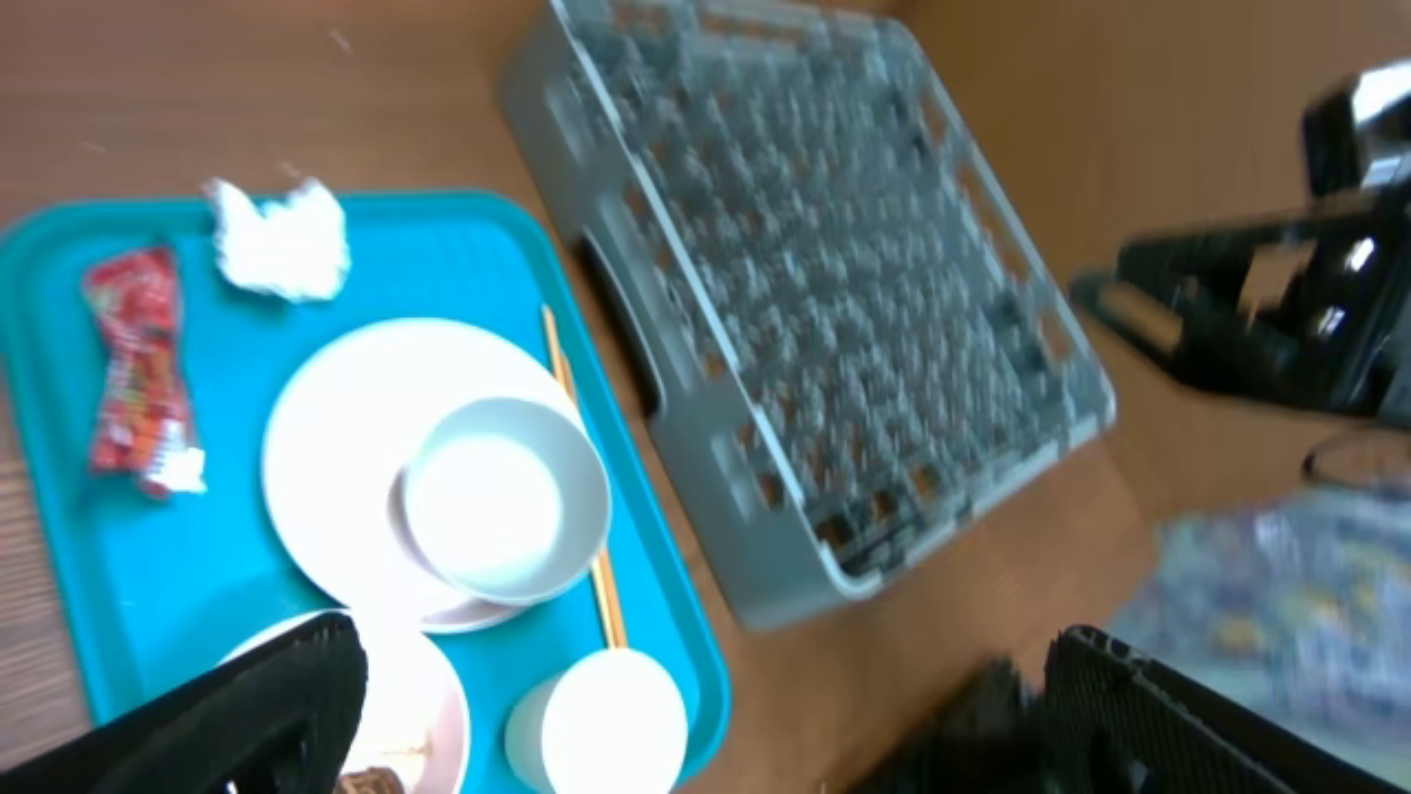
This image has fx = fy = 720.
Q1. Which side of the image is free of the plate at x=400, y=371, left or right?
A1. right

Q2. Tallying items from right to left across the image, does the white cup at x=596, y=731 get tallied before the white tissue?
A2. yes

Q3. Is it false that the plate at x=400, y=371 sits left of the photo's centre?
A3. no

